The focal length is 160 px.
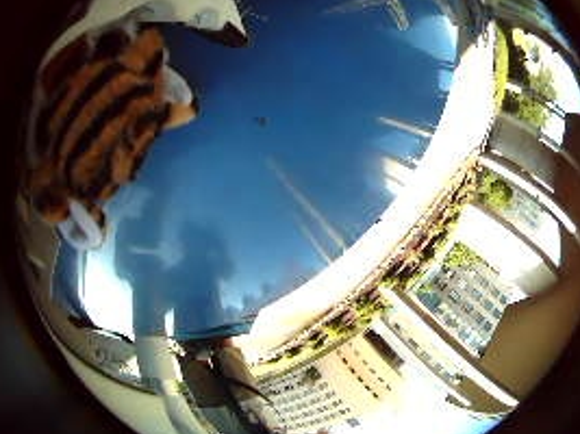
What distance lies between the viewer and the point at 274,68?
0.249 feet

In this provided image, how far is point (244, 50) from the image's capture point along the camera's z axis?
0.206 ft

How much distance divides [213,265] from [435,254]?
6521 millimetres

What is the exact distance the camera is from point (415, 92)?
0.13 meters

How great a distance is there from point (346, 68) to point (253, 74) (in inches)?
2.97

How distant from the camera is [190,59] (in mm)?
55

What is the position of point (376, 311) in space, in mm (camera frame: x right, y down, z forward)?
(2887, 3465, 4975)

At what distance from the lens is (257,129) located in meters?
0.10

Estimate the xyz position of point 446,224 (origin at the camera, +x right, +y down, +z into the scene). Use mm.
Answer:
(5106, 532, 4014)

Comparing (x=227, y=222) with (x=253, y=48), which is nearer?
(x=253, y=48)

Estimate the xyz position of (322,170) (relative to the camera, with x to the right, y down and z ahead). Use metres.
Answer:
(0.030, -0.043, 0.147)

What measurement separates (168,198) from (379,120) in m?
0.20

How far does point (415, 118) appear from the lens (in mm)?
159

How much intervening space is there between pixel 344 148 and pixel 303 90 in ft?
0.23

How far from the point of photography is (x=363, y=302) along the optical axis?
4.45m

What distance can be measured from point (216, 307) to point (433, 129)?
18.20 inches

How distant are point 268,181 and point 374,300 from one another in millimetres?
5875

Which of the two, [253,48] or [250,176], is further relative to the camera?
[250,176]

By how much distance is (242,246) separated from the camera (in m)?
0.16

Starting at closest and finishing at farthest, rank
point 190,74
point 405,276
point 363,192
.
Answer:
point 190,74, point 363,192, point 405,276

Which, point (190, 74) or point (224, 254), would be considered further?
point (224, 254)

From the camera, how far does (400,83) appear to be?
4.49 inches

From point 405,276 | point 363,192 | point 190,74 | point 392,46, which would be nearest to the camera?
point 190,74
